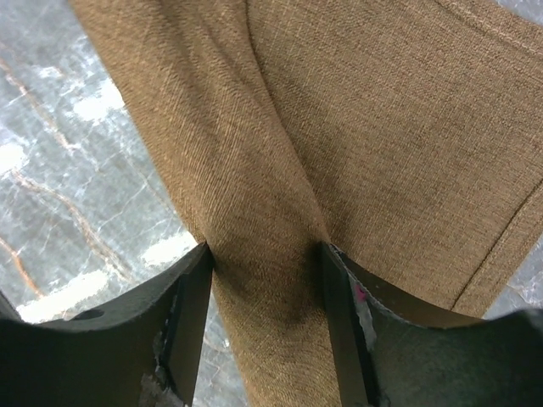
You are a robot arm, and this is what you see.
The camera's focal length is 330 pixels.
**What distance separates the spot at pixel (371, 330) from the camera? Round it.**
I'd estimate 8 cm.

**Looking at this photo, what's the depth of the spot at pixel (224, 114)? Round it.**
It's 12 cm away.

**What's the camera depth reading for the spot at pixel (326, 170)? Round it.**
15 cm, roughly.

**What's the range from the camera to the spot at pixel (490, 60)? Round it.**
I'd say 13 cm.

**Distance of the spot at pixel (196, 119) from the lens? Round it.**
12 cm or so.

